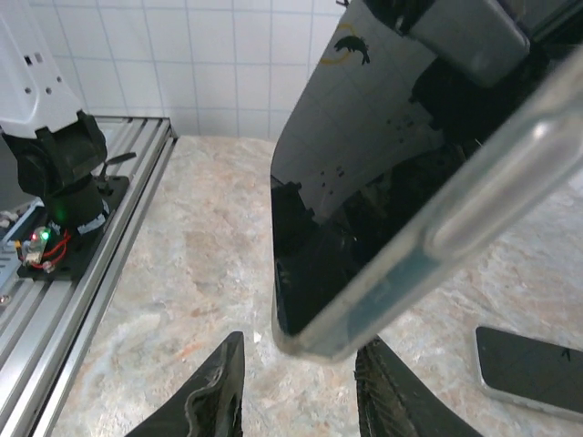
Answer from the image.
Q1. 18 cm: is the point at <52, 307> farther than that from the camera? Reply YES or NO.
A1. YES

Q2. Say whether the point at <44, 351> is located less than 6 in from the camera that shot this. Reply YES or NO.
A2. NO

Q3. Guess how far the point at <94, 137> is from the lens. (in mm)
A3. 401 mm

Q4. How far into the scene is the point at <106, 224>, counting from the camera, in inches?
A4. 18.4 in

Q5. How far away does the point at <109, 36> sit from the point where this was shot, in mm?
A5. 610 mm

